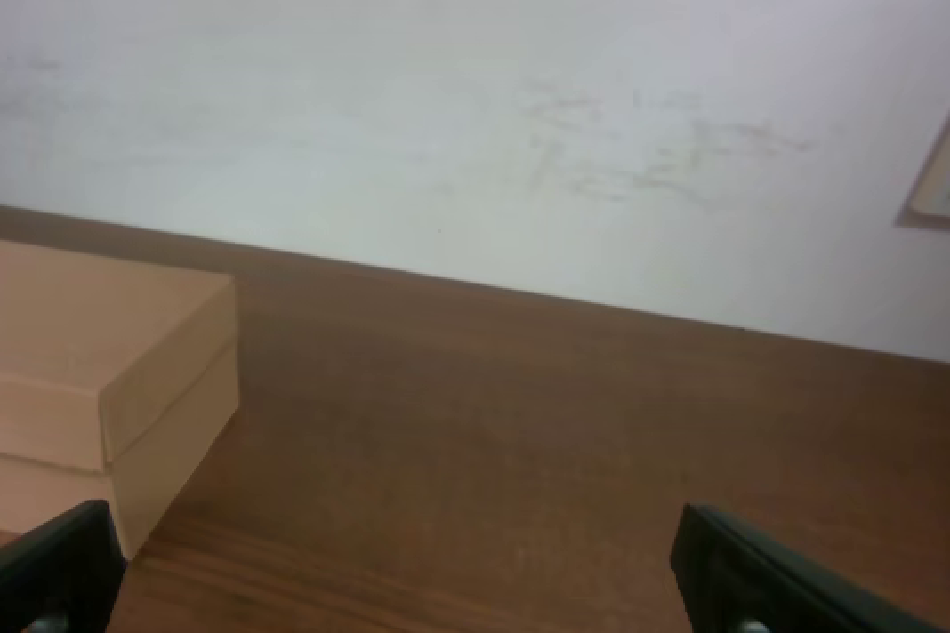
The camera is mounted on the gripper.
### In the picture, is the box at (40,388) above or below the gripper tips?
above

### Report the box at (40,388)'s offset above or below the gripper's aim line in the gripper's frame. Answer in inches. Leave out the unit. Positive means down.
2.1

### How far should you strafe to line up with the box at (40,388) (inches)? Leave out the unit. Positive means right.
-5.9

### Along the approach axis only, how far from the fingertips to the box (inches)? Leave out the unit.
5.1

